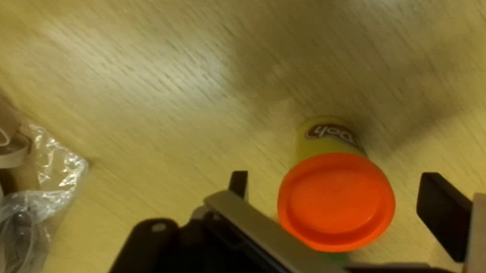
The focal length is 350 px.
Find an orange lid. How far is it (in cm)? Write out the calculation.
Position in the image: (336, 202)
Endpoints: (278, 202), (394, 202)
Size in pixels = 394 − 278 = 116 px
Physical size ≈ 5.0 cm
Distance from the camera = focal length × physical size / size in pixels = 350 × 5.0 / 116 = 15.1 cm
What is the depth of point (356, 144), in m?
0.171
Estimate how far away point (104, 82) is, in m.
0.188
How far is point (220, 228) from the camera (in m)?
0.109
